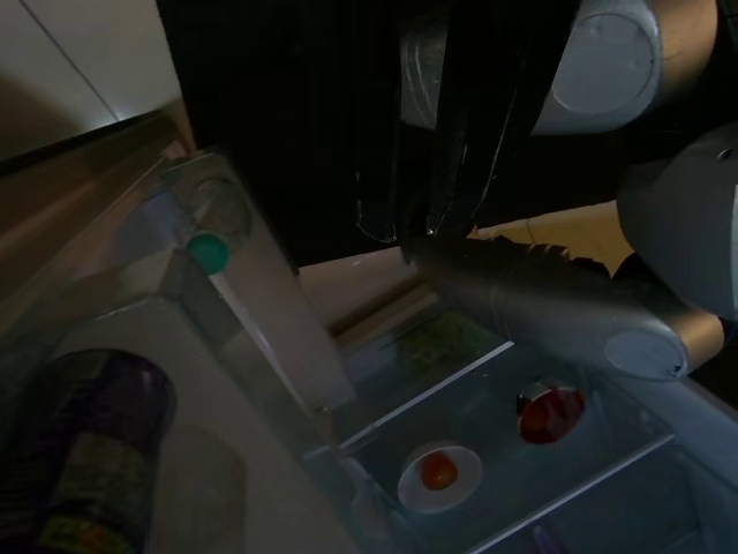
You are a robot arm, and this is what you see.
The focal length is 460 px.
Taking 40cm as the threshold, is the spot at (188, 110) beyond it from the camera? yes
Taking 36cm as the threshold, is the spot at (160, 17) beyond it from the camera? yes
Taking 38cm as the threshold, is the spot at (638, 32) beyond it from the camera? no
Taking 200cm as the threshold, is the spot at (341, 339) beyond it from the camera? no
